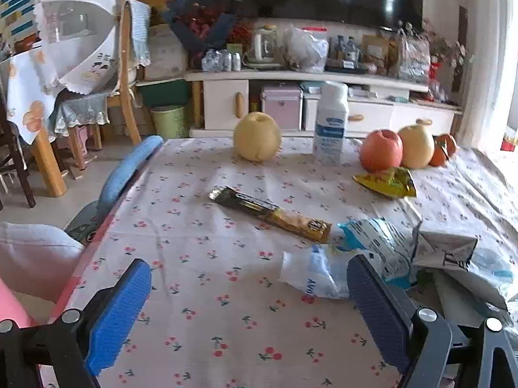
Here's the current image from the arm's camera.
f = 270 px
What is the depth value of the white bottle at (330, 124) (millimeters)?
about 396 millimeters
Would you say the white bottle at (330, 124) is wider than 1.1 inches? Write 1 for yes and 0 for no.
1
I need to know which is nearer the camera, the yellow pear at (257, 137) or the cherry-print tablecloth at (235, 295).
the cherry-print tablecloth
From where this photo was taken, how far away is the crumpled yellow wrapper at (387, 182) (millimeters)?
about 334 millimeters
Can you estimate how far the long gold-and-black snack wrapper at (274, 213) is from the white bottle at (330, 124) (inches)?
about 7.2 inches
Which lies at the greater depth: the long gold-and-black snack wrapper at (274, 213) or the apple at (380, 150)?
the apple
